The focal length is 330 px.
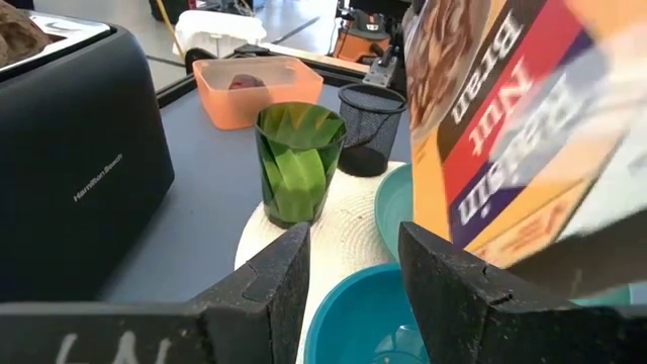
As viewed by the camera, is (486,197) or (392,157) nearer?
(486,197)

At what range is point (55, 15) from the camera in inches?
10.47

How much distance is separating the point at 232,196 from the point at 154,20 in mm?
3940

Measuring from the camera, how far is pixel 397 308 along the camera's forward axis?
264 mm

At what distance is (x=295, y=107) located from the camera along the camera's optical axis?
0.344m

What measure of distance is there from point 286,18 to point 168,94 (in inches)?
158.75

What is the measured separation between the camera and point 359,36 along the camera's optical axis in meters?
2.681

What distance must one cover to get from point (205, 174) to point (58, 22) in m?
0.202

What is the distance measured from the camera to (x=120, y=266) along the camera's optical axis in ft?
0.961

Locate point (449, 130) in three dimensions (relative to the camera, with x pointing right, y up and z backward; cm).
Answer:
(7.4, 3.3, -19.7)

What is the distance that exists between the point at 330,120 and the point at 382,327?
0.202 meters

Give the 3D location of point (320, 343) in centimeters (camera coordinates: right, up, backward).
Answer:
(-0.3, -10.2, -21.1)

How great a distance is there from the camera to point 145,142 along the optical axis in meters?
0.295

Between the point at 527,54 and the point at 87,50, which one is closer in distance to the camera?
the point at 527,54

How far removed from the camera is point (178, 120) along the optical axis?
0.502 m

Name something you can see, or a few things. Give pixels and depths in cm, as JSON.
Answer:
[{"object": "small black cup", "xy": [369, 128], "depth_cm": 41.3}]

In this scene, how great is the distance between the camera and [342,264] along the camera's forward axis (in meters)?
0.326

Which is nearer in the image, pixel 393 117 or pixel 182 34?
pixel 393 117
